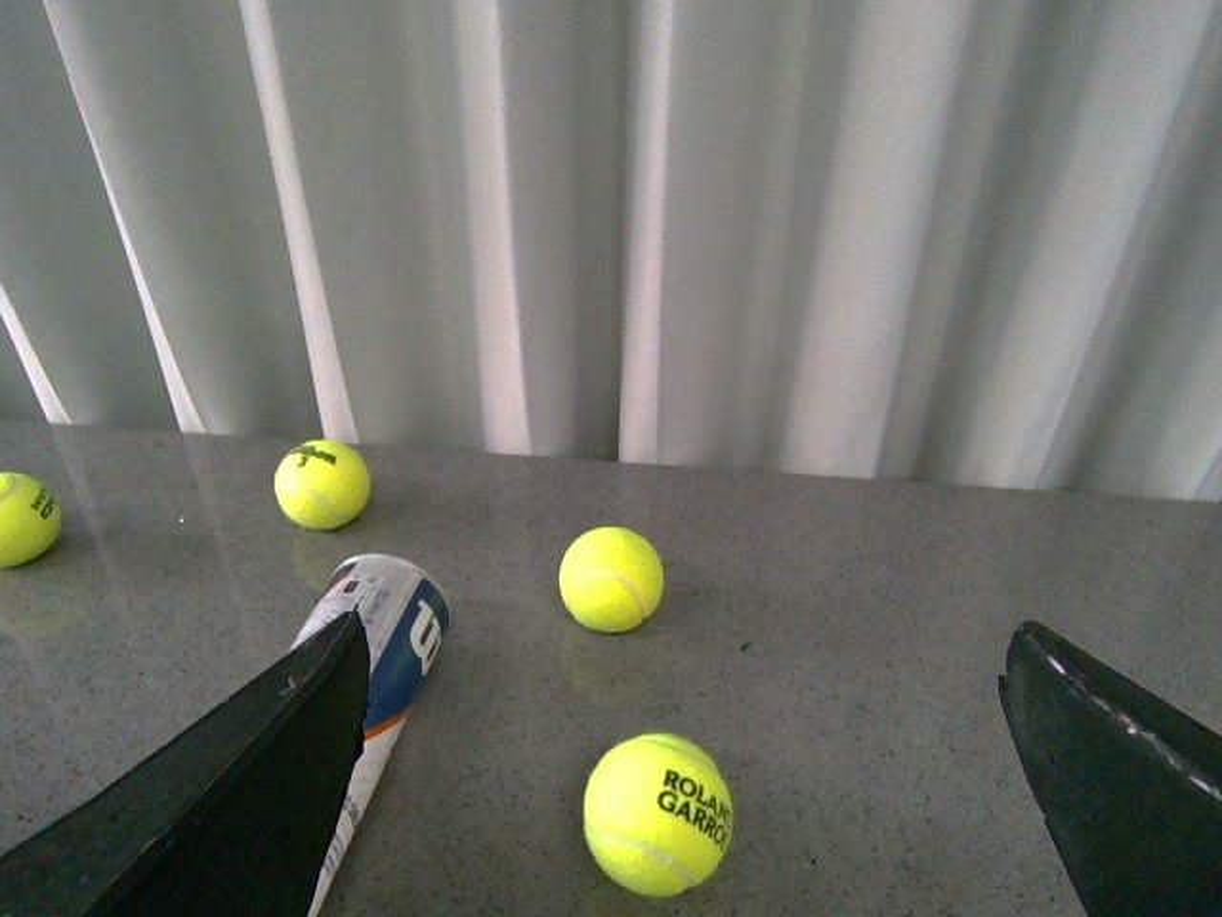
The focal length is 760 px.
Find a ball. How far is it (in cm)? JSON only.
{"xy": [659, 810], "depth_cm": 31.1}
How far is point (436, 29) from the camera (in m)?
0.549
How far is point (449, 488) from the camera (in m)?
0.647
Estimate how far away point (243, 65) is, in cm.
57.0
